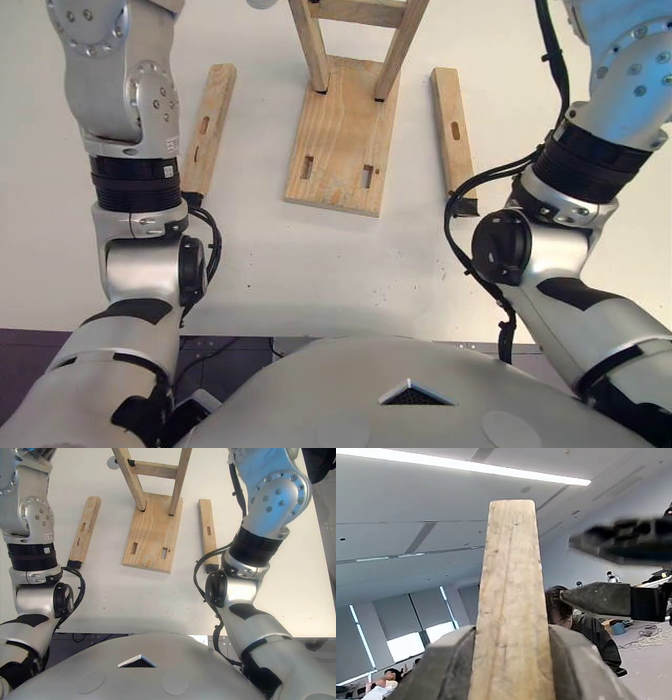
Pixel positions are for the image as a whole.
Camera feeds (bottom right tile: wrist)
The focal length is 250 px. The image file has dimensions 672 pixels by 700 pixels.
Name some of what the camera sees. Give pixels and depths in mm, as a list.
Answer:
- wooden leg (511, 555): 121 mm

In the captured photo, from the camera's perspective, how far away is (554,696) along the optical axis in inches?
2.83

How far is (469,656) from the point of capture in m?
0.080

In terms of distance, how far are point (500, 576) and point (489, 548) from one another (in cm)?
1.9

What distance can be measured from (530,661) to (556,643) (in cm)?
1.1

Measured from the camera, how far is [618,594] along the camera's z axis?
8.30 inches

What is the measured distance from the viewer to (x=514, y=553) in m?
0.122

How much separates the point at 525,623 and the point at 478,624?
18 mm

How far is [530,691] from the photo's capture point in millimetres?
73

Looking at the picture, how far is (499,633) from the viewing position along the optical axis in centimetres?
9.1

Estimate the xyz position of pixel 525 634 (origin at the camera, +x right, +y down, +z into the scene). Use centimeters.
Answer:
(0.8, 2.2, 8.9)

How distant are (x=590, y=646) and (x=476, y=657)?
0.037 meters

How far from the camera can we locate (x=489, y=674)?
0.256ft

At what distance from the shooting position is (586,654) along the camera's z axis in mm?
68

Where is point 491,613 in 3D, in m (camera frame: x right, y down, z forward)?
(-0.005, 0.016, 0.098)
